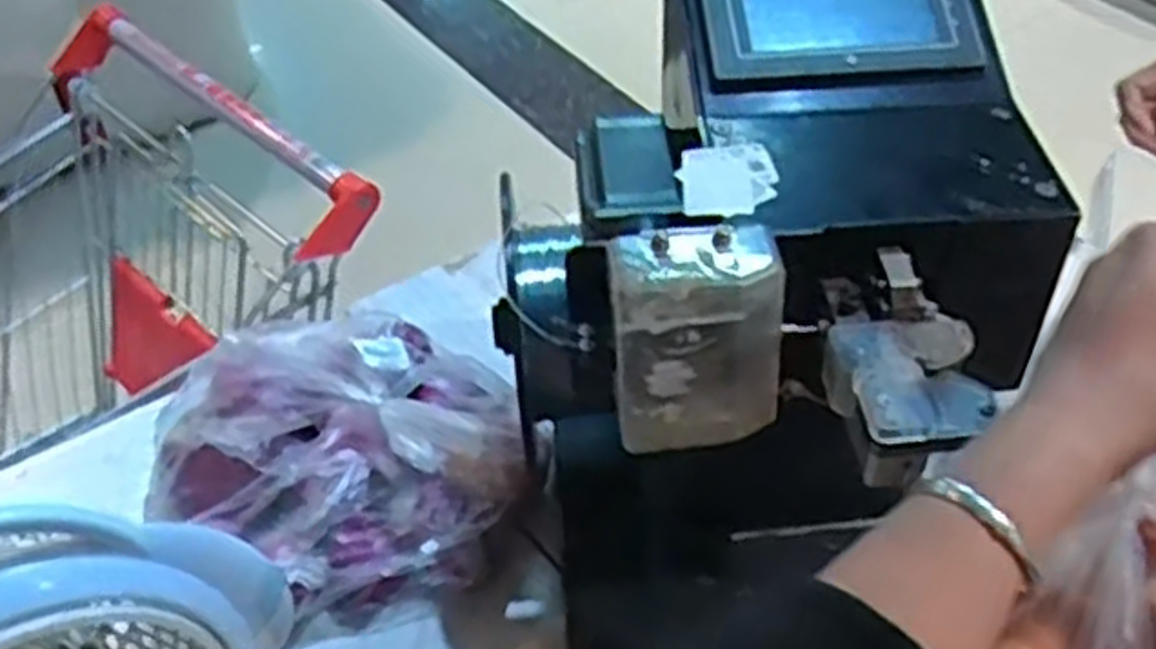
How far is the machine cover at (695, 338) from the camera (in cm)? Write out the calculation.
Opposite edges: (697, 225), (697, 448)
True span ~ 9.4 cm
Span in pixels = 448 - 225 = 223 px
Focal length ~ 1110 px
Distance = focal length * true span / span in pixels = 1110 * 9.4 / 223 = 46.8 cm
